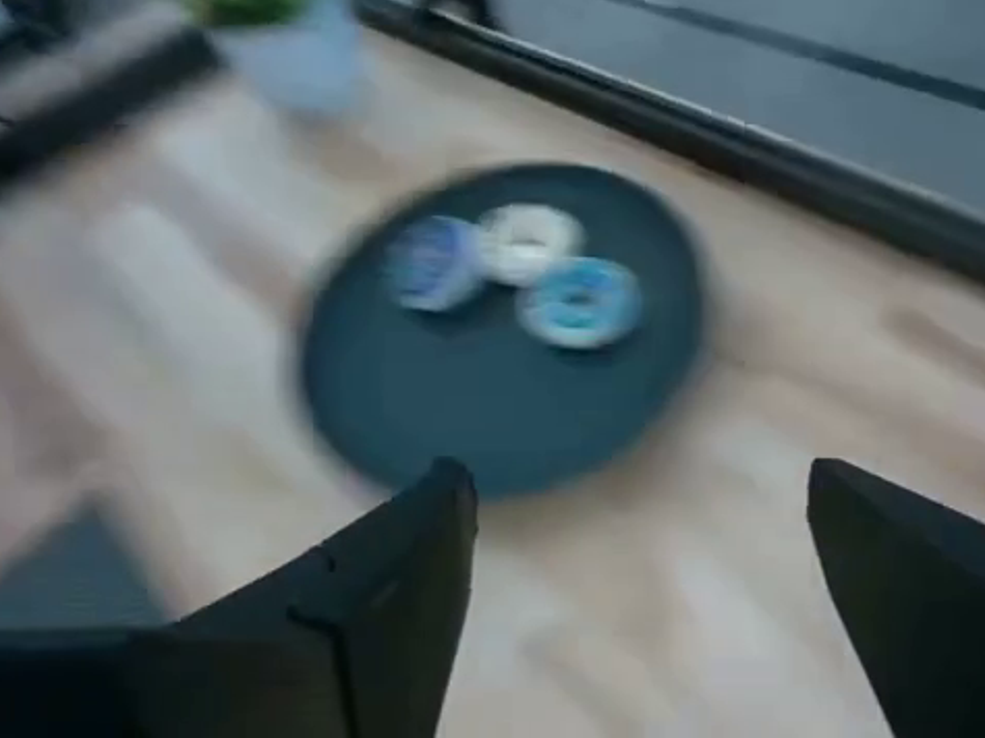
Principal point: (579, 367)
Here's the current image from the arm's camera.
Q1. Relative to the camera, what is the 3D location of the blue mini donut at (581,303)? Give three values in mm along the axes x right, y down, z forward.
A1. (0, -29, 303)

